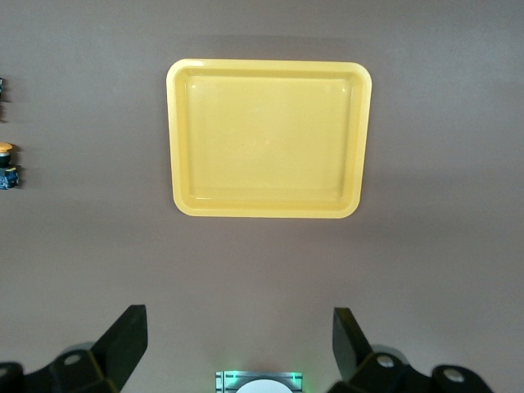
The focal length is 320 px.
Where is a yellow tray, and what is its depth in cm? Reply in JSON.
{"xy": [270, 65], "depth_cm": 51.2}
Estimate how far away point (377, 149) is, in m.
0.570
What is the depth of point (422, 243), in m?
0.622
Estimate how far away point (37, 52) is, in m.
0.524
